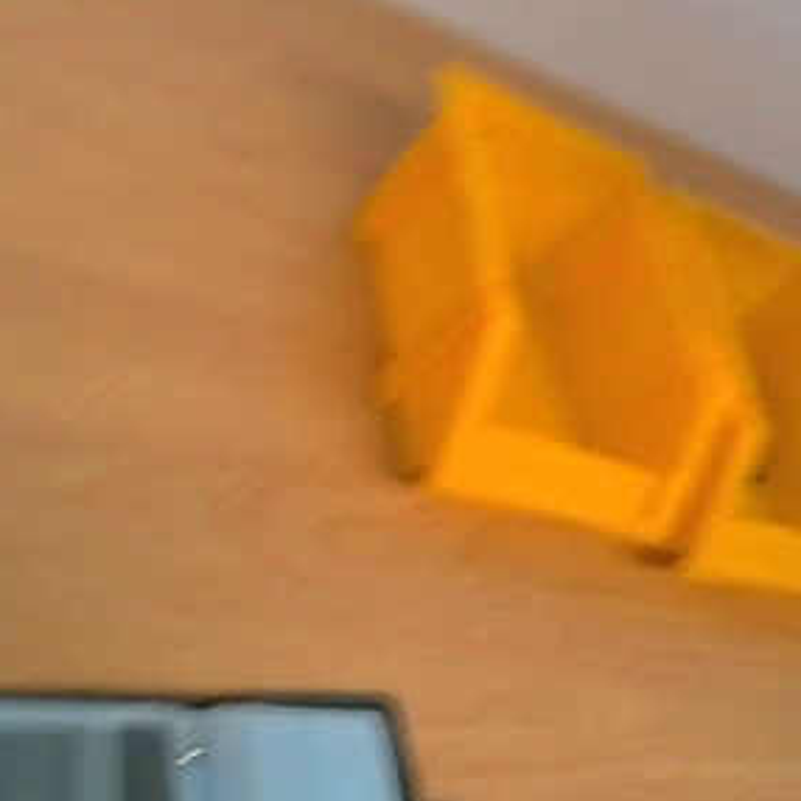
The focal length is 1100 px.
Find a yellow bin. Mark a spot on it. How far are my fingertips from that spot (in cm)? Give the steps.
Where the fingertips would meet: at (373, 800), depth ≈ 9.5 cm
Yellow bin: at (553, 379), depth ≈ 51.6 cm
Forward = object depth - fingertip depth = 51.6 - 9.5 = 42.1 cm
Right of the fingertips ≈ 8.7 cm
Down from the fingertips ≈ -4.9 cm
Straight-line distance = √(forward² + right² + down²) = √(42.1² + 8.7² + (-4.9)²) = 43.3 cm
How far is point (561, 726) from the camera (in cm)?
40.1
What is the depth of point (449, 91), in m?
0.456
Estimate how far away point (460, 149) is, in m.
0.437
